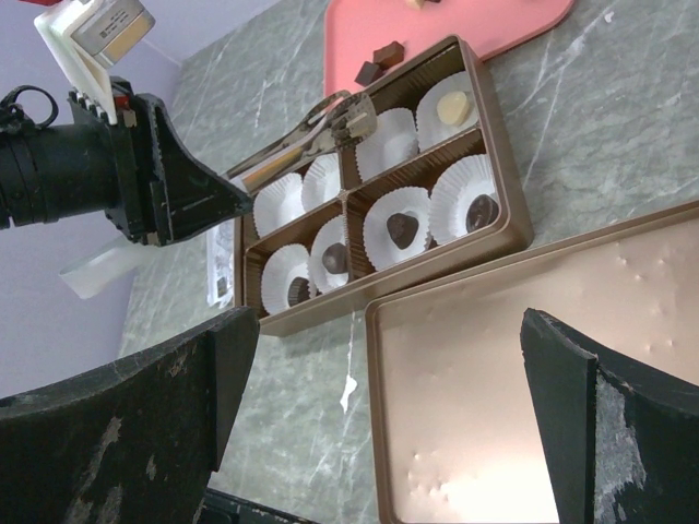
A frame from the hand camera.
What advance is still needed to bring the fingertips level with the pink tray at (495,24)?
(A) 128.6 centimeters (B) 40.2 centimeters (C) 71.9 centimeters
B

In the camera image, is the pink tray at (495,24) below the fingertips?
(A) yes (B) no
B

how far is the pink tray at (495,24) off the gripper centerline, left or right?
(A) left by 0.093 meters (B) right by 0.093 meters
B

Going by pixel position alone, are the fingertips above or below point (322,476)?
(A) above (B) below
A

